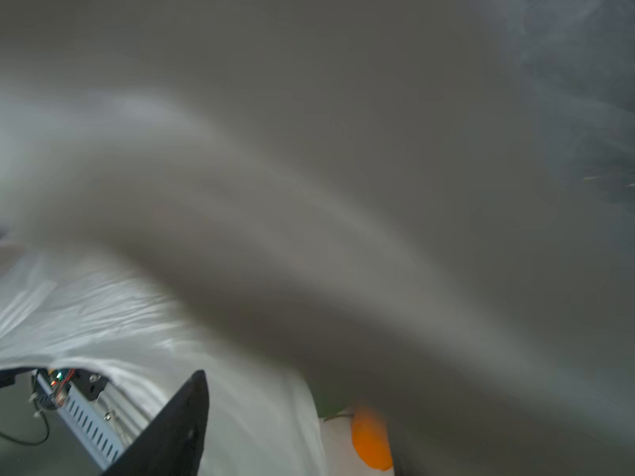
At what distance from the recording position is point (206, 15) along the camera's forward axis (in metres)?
0.385

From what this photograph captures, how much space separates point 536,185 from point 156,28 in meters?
0.562

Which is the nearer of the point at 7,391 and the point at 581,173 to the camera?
the point at 581,173

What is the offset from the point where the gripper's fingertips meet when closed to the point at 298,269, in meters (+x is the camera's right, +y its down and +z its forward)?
(-0.014, -0.014, 0.215)

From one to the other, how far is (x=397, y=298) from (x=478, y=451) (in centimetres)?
13.6

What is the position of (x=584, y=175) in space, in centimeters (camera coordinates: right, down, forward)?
(23.8, -5.3, 26.1)

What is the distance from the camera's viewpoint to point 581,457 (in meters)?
0.240

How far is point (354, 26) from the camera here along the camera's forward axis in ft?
1.075

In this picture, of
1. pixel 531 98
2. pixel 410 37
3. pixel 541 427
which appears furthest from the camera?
pixel 410 37

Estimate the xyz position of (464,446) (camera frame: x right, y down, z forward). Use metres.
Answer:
(0.131, 0.174, 0.257)

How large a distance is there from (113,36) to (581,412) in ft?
2.504

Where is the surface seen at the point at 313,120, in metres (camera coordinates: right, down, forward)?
(-0.006, -0.136, 0.326)

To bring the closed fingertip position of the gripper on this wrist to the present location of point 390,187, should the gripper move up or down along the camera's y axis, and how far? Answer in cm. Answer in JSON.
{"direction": "up", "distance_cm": 10.0}

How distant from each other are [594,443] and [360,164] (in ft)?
0.977

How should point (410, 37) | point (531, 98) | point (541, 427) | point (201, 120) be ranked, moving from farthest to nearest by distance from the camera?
point (201, 120) > point (410, 37) > point (531, 98) > point (541, 427)

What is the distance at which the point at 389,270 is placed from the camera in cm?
28.8

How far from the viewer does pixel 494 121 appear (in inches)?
11.08

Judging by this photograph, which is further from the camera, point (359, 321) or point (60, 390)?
point (60, 390)

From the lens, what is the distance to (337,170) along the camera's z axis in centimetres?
31.2

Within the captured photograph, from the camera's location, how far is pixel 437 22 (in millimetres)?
306

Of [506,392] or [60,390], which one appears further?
[60,390]

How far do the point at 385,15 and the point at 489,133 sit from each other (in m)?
0.181

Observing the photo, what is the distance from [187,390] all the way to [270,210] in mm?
259

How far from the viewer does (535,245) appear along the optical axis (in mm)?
262

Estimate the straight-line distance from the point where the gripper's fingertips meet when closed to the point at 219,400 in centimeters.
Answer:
26.8

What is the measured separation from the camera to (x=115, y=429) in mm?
339

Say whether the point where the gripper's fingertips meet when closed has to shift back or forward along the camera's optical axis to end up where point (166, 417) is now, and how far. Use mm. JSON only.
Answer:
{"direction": "back", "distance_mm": 26}
